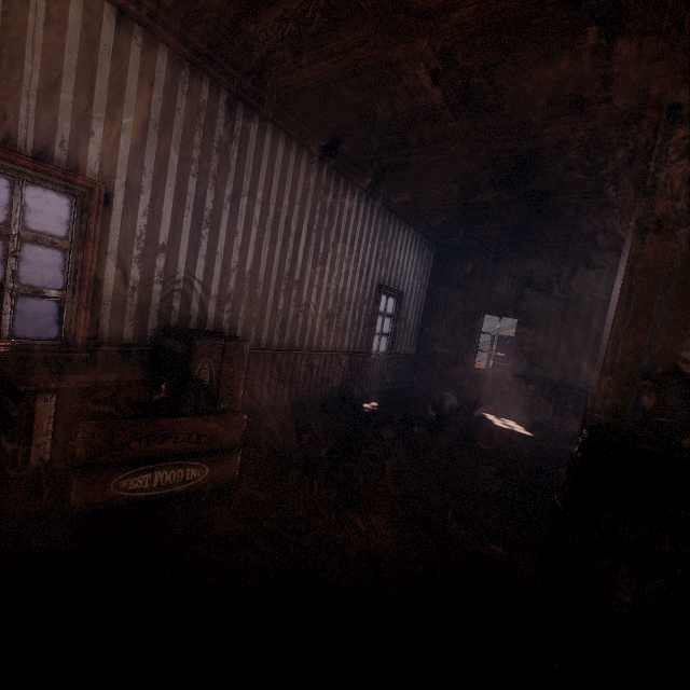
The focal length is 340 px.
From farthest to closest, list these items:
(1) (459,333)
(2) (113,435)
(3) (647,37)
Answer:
(1) (459,333) > (3) (647,37) > (2) (113,435)

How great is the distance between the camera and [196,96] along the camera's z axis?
3582 millimetres

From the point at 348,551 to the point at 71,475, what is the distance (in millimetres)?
1855

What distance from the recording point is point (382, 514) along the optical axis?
279cm

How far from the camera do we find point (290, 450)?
3730mm

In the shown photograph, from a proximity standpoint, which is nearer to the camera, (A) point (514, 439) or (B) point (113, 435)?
(B) point (113, 435)

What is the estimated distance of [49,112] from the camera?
272 cm

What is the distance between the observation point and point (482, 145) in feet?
14.3

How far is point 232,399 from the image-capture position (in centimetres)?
353

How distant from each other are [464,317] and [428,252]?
186 centimetres

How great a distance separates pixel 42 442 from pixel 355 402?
14.9ft

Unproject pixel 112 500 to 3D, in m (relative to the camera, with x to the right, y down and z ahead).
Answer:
(-1.52, 1.02, 2.26)

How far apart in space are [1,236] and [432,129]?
13.3 metres

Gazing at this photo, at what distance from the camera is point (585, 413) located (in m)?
4.23

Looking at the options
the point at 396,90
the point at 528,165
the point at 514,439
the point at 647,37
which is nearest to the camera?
the point at 647,37

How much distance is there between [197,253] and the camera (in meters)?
3.91

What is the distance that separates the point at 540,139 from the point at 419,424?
4.18 m

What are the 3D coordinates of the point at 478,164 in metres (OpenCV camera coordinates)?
(1.88, -2.55, 4.87)

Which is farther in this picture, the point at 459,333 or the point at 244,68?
the point at 459,333

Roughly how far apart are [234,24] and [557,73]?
9.63 feet

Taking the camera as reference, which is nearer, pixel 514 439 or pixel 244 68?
pixel 244 68

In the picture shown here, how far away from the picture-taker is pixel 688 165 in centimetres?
264

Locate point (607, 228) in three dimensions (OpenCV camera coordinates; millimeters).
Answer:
(4830, -2152, 6348)
